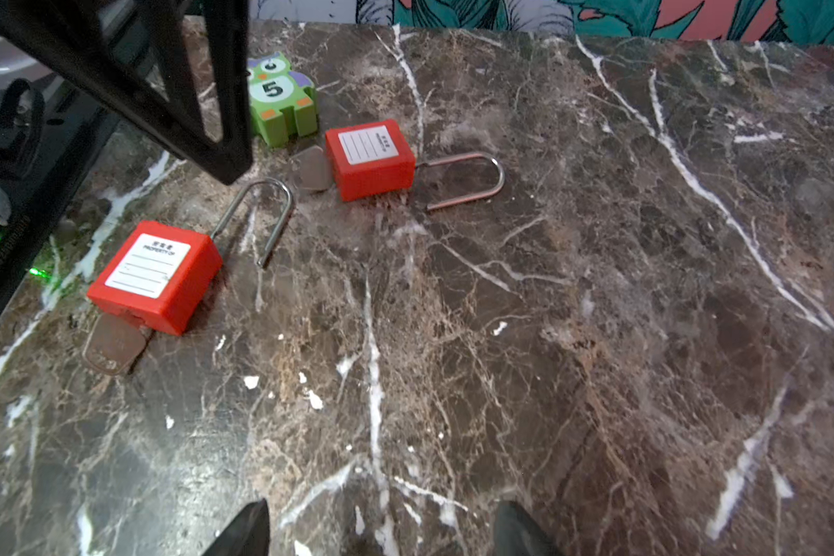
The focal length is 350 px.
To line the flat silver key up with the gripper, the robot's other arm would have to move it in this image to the right.
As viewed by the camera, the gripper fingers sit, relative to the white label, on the right.
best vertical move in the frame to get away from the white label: down
